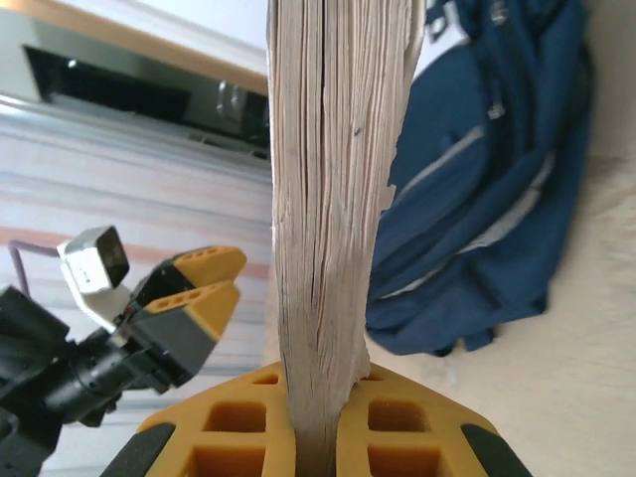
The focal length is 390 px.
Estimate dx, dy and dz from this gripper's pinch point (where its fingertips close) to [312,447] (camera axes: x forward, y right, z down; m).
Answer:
(-0.027, -0.001, 0.003)

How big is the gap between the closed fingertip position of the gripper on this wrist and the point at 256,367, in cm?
82.1

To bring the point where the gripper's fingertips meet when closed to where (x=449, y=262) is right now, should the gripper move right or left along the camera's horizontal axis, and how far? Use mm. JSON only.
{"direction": "right", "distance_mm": 107}

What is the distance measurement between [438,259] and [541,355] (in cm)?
10.5

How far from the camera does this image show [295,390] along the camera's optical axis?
67 millimetres

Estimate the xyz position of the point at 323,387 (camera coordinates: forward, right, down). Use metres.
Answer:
(0.068, 0.001, 0.026)

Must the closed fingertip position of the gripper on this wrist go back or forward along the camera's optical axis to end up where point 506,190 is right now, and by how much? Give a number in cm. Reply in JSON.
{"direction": "forward", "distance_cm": 18.8}

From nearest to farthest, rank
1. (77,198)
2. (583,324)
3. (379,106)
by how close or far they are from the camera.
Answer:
(379,106)
(583,324)
(77,198)

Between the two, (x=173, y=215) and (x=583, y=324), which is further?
(x=173, y=215)

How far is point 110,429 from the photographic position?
2.385 feet

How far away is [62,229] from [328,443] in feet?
2.713

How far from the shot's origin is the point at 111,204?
2.567 ft

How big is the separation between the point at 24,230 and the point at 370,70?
846mm

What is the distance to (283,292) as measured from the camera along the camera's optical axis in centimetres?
6.6

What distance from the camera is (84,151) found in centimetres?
77.2

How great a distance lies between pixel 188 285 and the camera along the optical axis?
0.362 m

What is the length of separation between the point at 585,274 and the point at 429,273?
0.358 ft

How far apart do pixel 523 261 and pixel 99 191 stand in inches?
30.24

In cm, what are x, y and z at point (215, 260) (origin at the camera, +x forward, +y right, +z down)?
(35.9, -9.2, 2.3)

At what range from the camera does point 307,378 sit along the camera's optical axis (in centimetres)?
6.7

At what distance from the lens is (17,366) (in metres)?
0.296

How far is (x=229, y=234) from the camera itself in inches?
34.78

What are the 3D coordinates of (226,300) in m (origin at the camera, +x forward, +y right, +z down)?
(0.287, -0.066, 0.047)

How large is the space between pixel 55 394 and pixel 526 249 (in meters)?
0.388

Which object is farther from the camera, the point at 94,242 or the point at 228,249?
the point at 228,249

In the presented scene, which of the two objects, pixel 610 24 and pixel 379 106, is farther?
pixel 610 24

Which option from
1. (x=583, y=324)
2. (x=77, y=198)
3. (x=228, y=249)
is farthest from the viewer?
(x=77, y=198)
